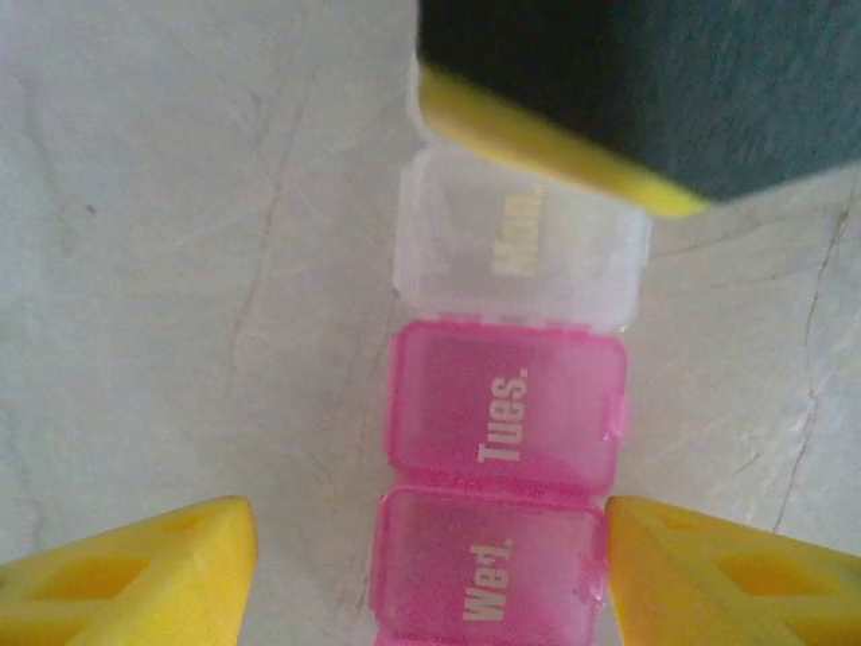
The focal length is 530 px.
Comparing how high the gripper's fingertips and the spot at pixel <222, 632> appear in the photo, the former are higher.
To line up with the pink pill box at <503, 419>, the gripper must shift right.
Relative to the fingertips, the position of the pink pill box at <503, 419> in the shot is higher.
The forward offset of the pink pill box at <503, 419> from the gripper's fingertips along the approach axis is 0.5cm.
